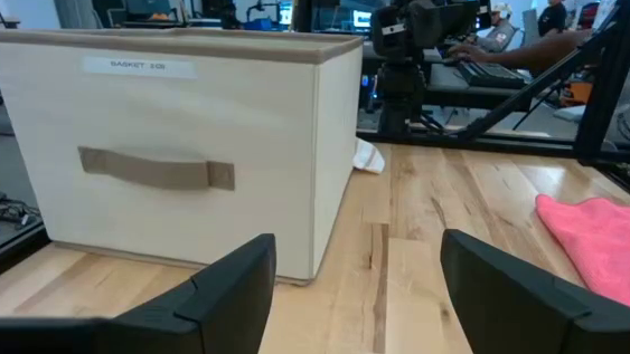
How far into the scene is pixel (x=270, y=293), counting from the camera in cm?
9.8
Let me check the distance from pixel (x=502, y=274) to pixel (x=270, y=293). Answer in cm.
5.8
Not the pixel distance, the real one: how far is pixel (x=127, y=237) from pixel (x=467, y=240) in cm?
36.3
